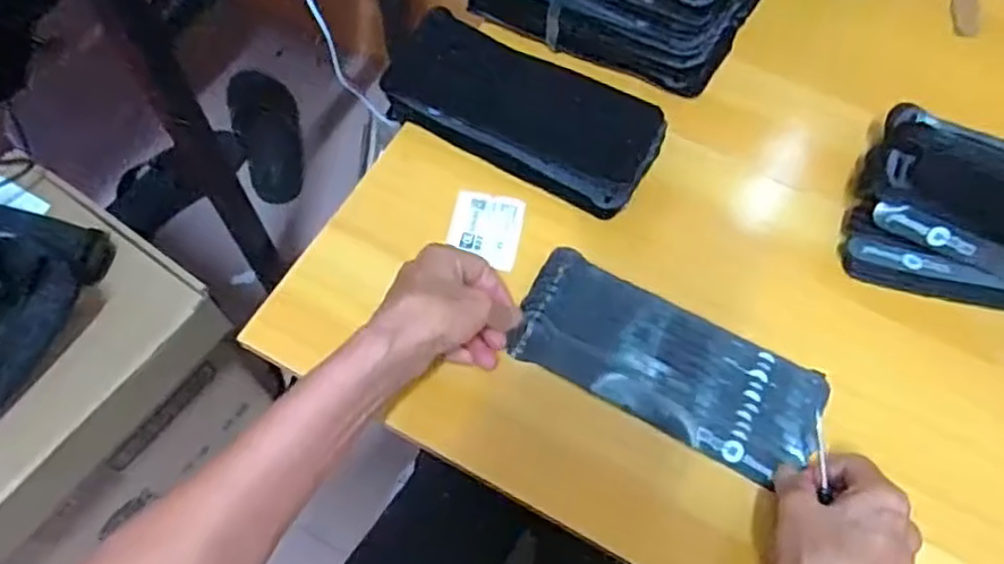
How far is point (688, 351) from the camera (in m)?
0.468
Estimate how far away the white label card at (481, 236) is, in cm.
52.5
